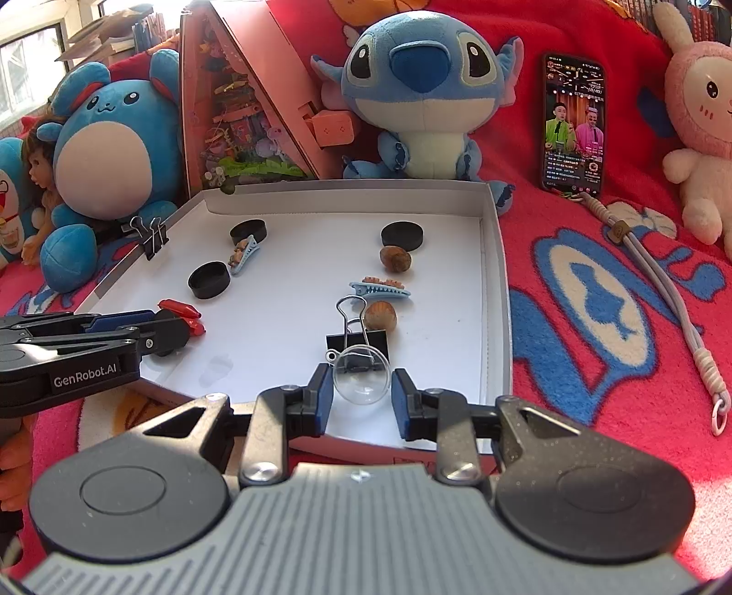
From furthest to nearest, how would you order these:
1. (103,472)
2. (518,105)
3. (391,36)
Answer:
(518,105) → (391,36) → (103,472)

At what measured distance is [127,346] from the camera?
0.129 metres

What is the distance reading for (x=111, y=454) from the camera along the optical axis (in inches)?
2.00

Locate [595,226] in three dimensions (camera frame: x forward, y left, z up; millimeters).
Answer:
(263, -221, 61)

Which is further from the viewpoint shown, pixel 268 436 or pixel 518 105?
pixel 518 105

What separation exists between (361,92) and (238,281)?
19.0 centimetres

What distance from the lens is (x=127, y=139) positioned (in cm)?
28.2

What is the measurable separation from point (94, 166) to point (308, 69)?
0.268 metres

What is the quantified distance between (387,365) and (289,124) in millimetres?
236

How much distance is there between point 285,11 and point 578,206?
39.5cm

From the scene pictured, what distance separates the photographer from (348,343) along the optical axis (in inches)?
7.30

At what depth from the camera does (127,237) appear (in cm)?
36.2

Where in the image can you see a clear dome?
(361, 382)

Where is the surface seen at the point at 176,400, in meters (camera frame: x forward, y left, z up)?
(0.154, 0.097, -0.058)

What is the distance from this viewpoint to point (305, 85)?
0.316 metres

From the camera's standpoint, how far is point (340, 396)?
0.571ft

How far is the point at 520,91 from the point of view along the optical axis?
29.9 centimetres

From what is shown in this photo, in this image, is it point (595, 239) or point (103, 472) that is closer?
point (103, 472)
